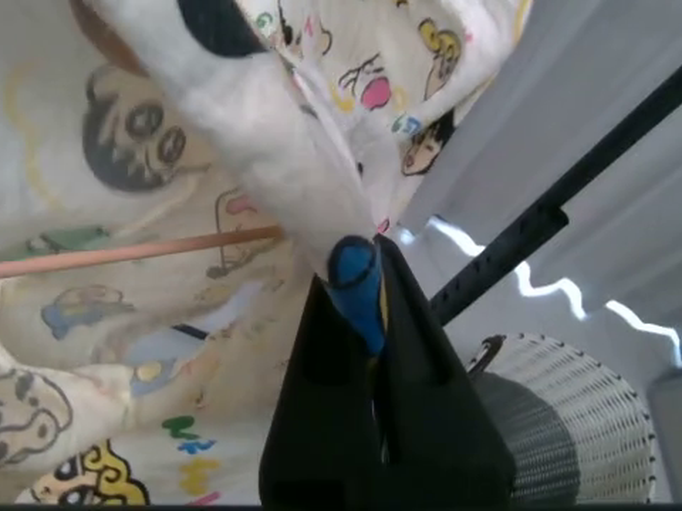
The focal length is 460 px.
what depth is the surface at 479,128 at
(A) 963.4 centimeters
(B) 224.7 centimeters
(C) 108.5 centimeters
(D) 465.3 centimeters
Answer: C
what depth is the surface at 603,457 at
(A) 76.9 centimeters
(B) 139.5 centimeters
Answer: A
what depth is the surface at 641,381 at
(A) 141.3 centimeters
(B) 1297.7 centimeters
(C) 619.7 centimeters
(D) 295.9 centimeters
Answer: A
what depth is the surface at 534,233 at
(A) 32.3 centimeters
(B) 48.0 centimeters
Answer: B
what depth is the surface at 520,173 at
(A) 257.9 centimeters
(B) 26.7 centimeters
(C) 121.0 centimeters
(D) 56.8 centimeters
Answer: C
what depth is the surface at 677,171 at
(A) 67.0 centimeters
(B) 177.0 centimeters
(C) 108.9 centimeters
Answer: C
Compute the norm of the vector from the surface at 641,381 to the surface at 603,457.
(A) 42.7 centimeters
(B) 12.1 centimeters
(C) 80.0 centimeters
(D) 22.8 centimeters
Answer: C
